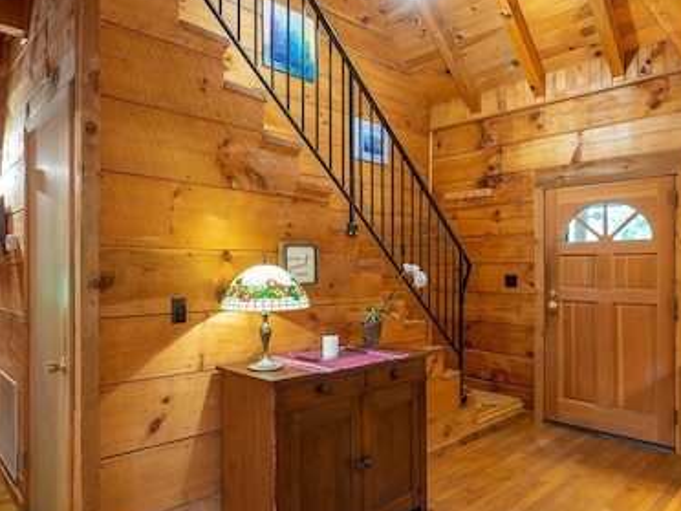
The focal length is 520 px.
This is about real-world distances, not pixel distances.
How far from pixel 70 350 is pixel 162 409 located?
431mm

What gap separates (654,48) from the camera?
385 cm

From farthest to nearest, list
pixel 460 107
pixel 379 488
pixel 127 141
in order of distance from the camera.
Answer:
pixel 460 107 → pixel 379 488 → pixel 127 141

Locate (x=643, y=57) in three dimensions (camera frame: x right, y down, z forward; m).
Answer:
(2.18, -1.42, 3.89)

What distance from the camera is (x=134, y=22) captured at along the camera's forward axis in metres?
2.08

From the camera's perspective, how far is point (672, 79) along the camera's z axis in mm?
3781

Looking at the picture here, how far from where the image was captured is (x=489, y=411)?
4.16 m

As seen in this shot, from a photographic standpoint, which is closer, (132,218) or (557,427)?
(132,218)

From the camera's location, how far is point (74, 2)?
2.01m

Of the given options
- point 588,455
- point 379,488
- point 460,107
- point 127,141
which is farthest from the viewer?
point 460,107

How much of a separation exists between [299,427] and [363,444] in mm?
412

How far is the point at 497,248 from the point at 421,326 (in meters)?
1.68

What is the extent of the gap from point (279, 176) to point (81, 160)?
904 mm

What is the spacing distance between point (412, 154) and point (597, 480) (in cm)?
312

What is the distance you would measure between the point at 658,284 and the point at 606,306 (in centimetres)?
38

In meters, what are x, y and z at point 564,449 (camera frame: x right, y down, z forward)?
(1.60, 1.39, 3.73)

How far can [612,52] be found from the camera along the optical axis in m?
3.88

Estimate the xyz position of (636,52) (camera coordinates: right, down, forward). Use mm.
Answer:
(2148, -1474, 3934)

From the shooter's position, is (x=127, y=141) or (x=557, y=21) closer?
(x=127, y=141)

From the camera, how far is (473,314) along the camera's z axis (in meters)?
4.85

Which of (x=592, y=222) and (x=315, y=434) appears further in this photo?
(x=592, y=222)

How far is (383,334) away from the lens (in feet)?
10.2

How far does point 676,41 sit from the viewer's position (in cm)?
311
